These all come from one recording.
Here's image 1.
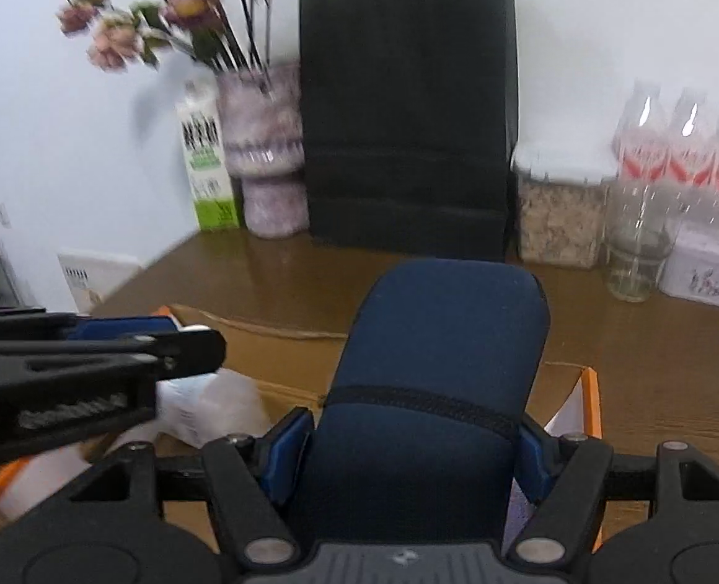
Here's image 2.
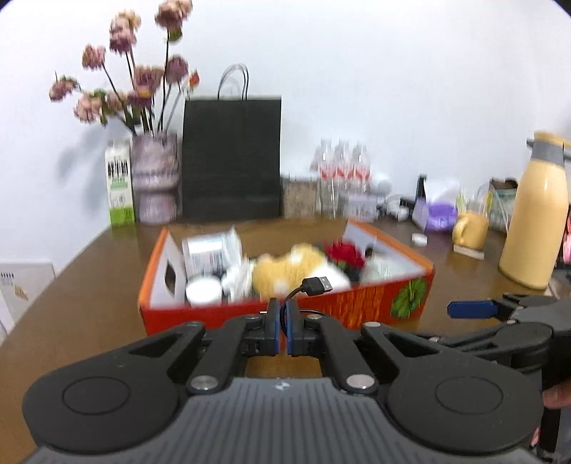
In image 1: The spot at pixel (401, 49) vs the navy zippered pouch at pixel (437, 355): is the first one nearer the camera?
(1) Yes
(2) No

2

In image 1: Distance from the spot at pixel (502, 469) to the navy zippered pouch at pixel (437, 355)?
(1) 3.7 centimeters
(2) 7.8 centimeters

1

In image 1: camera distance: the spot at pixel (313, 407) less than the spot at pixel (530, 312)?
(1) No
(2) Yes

1

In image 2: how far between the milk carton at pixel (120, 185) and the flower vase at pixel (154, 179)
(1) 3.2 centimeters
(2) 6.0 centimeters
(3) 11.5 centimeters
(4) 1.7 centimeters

3

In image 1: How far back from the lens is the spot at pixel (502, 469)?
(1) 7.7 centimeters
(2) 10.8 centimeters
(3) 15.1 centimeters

2

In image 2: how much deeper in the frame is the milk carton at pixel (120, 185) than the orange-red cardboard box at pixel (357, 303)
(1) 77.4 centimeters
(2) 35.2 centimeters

2

